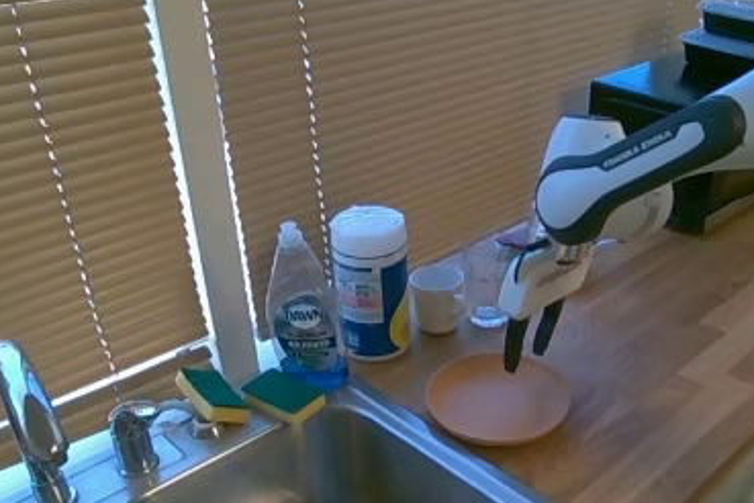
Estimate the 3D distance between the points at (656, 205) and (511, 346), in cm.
27.3
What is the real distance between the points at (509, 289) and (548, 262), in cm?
6.4
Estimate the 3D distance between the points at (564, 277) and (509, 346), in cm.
12.1
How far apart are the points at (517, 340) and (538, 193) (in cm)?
23.6
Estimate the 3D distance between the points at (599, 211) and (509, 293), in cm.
18.8
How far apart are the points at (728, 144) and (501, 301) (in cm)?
35.1
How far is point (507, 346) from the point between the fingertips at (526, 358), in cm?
6.3
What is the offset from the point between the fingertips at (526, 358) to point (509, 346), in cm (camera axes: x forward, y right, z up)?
-5.4, -2.8, 2.0
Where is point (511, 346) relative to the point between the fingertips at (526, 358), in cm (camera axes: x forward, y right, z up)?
-5.6, -2.5, 2.0
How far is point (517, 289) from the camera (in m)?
1.022
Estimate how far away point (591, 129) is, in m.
0.988
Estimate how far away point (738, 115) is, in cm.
78.5
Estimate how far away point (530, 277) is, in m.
1.015
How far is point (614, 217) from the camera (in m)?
0.909
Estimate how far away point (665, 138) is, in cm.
82.2
